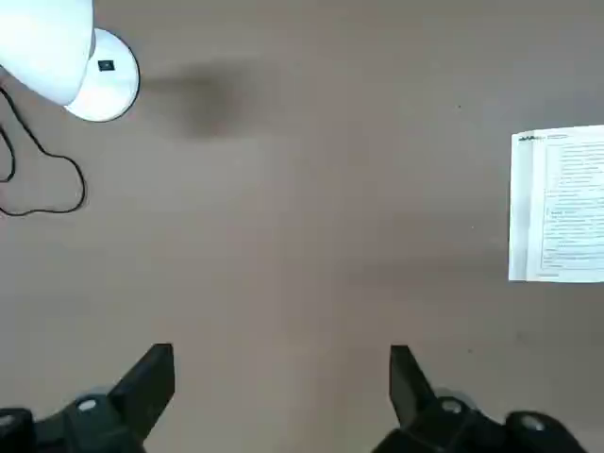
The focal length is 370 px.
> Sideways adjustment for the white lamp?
19.3 cm left
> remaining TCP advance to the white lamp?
approximately 17.6 cm
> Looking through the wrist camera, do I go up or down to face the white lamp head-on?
up
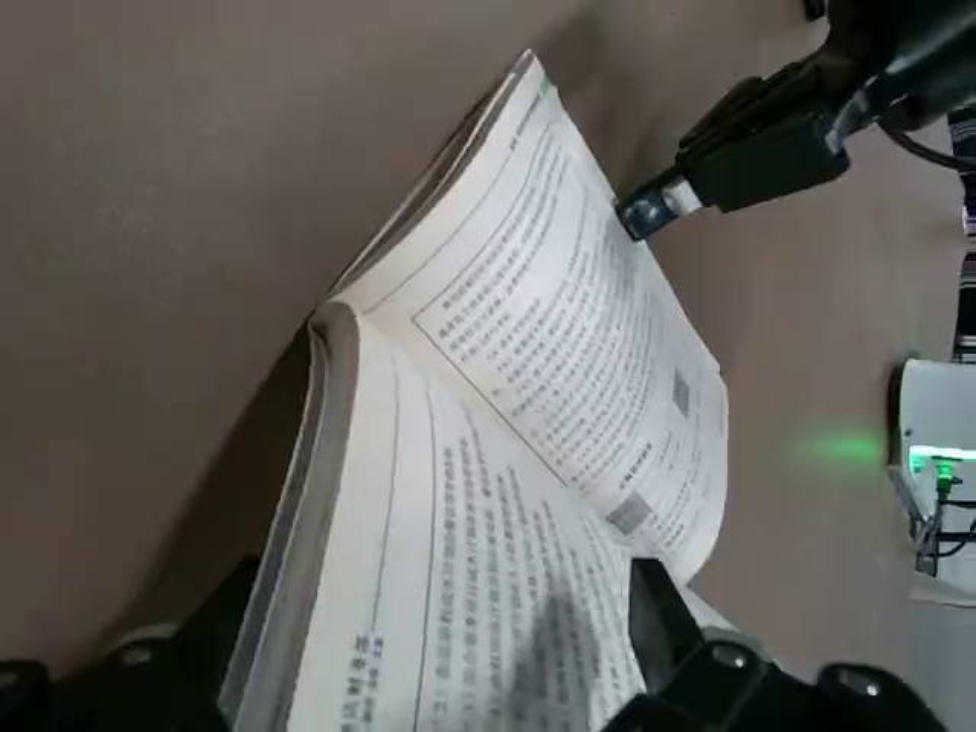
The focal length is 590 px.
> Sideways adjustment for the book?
1.5 cm right
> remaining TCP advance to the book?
approximately 7.4 cm
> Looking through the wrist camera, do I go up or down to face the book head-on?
up
